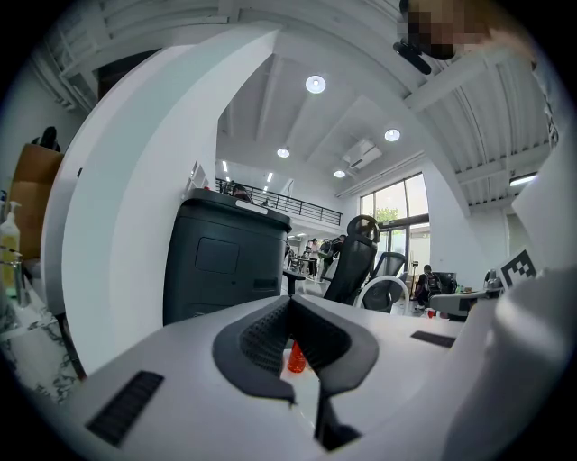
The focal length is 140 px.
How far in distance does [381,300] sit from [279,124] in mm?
6132

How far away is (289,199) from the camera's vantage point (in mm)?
6033

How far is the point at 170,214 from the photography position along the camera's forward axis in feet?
1.065

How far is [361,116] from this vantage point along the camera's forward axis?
337.3 centimetres

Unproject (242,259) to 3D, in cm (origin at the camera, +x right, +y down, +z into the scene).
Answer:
(-19.0, 11.5, 52.2)

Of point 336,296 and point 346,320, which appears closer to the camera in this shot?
point 346,320

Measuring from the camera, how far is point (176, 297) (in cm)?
37.5

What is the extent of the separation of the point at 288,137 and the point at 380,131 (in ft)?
11.634

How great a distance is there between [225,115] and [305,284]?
6131 mm

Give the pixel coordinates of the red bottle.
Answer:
[296, 358]

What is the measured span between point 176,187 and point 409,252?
5.736 metres

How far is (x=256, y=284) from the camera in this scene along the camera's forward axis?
548 mm

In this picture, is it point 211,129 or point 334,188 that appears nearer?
point 211,129

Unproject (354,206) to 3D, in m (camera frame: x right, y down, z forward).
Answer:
(3.075, -1.181, 6.054)

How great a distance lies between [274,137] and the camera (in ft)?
16.995

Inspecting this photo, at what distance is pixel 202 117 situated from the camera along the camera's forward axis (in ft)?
0.998

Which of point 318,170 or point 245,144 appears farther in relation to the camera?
point 318,170

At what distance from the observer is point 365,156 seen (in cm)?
454.5
